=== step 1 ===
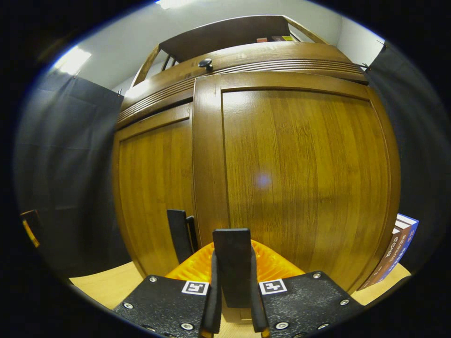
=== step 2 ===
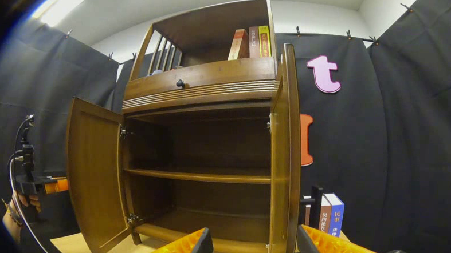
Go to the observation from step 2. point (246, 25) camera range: 65.5 centimeters
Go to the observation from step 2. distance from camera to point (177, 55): 91.8 centimeters
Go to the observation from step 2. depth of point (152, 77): 53.0 centimeters
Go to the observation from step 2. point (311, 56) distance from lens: 87.9 centimeters
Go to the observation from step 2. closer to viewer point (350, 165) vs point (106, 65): point (350, 165)
